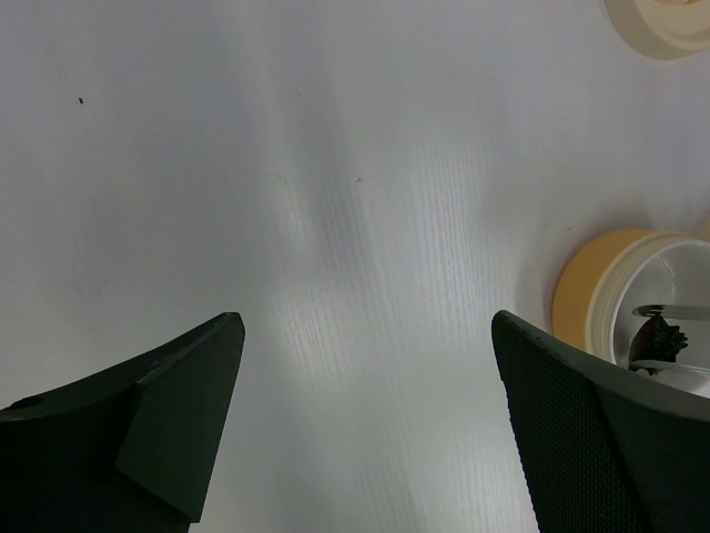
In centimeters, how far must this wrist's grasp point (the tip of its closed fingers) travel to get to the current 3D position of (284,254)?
11.9

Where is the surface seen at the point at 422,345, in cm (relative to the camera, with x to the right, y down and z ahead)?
(4.1, 5.2, 28.9)

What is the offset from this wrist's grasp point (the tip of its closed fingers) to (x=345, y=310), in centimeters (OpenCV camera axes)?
(-1.0, 0.8, 12.2)

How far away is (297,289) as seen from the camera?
0.857 ft

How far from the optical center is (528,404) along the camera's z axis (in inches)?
4.56

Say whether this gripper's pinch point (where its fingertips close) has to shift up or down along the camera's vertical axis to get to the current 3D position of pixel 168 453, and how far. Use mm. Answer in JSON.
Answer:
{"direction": "down", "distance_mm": 23}

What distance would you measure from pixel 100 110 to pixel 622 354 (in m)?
0.371

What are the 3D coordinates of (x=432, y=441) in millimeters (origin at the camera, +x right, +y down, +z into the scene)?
(50, 122, 303)

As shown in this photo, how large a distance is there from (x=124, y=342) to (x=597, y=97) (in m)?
0.338

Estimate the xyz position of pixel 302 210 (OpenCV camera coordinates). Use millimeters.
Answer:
(-34, -33, 255)

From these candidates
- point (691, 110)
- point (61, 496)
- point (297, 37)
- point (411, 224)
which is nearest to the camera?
point (61, 496)

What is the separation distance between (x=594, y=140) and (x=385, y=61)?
0.157m

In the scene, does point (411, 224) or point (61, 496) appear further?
point (411, 224)

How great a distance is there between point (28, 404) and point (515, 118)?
0.939 feet

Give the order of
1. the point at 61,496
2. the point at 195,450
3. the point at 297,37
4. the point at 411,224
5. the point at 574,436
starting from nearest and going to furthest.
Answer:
the point at 61,496
the point at 574,436
the point at 195,450
the point at 297,37
the point at 411,224

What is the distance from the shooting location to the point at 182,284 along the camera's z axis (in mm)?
244

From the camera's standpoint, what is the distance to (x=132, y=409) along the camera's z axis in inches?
3.24

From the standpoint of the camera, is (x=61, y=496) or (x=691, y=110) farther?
(x=691, y=110)

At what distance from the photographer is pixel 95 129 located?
22.2 centimetres

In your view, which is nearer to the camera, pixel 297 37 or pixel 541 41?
pixel 297 37

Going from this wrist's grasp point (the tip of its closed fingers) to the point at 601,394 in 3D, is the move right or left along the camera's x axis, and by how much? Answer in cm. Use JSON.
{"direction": "right", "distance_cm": 4.4}

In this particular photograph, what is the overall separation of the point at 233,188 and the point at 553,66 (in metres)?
0.219

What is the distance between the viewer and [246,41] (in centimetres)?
23.3

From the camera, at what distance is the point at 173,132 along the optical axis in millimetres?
231

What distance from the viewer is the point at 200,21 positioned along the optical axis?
0.742 feet

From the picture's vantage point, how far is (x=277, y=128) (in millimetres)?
244

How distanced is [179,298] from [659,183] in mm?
342
